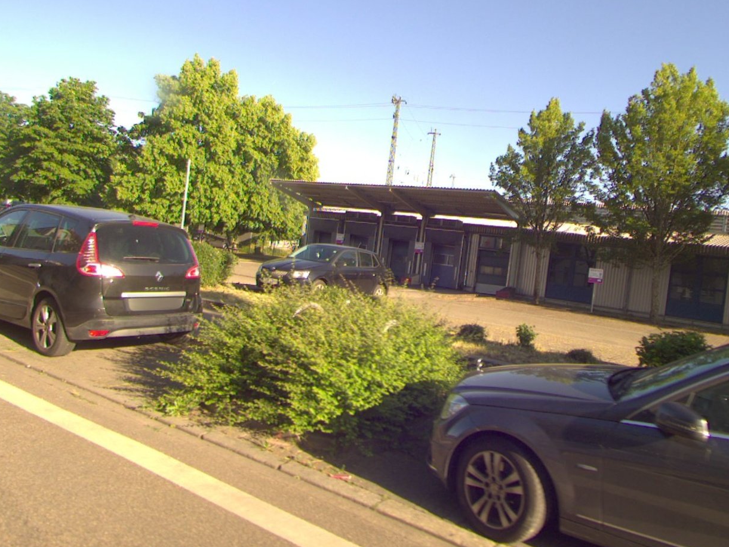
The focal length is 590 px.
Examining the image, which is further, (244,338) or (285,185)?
(285,185)

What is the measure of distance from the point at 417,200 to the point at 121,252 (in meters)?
27.0

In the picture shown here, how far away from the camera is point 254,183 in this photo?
45.5 m

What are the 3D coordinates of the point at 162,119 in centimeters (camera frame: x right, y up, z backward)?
(-1390, 1033, -4225)

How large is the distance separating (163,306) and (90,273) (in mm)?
889

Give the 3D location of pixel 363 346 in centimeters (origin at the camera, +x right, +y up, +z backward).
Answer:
(0, -57, -484)

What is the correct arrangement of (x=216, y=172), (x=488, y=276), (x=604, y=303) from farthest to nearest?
(x=216, y=172), (x=488, y=276), (x=604, y=303)

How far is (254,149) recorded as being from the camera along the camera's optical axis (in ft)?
151

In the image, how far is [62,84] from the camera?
49015 millimetres

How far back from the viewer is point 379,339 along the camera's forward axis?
4715 millimetres

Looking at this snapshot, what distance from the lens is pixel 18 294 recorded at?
7127 mm

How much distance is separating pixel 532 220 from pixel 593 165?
5903mm

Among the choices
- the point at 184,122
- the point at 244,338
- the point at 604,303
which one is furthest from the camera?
the point at 184,122

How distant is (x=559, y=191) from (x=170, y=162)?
2898 cm

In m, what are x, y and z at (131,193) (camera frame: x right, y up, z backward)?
(-16.25, 5.41, -42.90)

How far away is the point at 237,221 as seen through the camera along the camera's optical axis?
4499 centimetres

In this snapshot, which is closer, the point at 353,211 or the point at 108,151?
the point at 353,211

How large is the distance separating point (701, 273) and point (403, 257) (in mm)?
16795

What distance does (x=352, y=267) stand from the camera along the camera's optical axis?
48.5 ft

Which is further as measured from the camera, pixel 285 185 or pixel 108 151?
pixel 108 151

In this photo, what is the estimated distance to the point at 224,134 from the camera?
1671 inches

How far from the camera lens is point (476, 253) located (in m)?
33.1

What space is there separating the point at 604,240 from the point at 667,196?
6.92 metres
